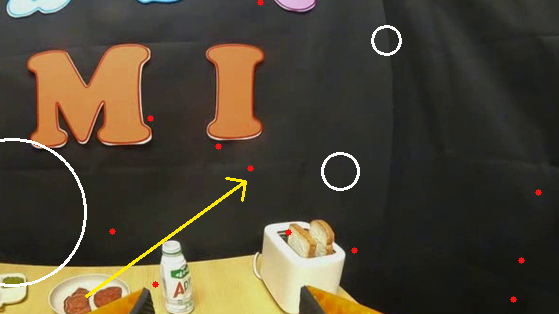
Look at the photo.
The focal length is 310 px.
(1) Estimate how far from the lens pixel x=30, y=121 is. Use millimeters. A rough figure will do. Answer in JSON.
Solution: {"estimate_mm": 635}
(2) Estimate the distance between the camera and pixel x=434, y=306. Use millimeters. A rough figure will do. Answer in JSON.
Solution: {"estimate_mm": 780}
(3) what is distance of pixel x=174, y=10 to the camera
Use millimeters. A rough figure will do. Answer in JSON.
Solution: {"estimate_mm": 742}
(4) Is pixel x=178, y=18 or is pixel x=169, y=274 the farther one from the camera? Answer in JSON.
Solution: {"estimate": "pixel x=178, y=18"}
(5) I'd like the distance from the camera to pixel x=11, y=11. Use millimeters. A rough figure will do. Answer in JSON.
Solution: {"estimate_mm": 517}
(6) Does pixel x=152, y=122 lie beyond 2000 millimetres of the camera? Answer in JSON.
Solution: {"estimate": false}
